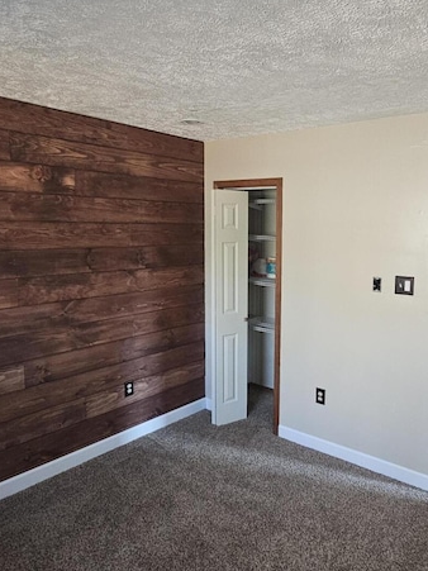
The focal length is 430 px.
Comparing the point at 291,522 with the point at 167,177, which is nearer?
the point at 291,522

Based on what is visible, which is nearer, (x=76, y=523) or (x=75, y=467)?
(x=76, y=523)

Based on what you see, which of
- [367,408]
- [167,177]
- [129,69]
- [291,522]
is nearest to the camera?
[129,69]

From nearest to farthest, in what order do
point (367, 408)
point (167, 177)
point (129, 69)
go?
point (129, 69), point (367, 408), point (167, 177)

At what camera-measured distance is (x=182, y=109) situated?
9.00 ft

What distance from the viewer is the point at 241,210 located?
3.82 meters

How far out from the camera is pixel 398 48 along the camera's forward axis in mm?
1608

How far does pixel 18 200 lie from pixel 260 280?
2.23 meters

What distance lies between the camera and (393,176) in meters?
2.72

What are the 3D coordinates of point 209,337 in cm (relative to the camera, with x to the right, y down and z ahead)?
(-1, 48, 405)

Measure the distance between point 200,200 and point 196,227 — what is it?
238 millimetres

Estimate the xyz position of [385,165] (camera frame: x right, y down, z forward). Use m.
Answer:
(1.15, -0.80, 2.75)

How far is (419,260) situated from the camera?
2656 millimetres

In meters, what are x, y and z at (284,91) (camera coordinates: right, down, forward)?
(0.38, -1.02, 2.25)

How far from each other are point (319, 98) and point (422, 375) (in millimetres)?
1847

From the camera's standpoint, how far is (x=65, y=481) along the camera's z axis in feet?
10.2

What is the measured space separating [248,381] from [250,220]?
181 centimetres

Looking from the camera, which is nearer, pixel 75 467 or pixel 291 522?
pixel 291 522

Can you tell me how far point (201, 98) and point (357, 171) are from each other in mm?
1168

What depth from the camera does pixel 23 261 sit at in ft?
9.53

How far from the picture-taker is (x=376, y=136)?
9.07 feet

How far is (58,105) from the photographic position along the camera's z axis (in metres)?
2.86

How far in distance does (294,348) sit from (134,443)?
1485 millimetres
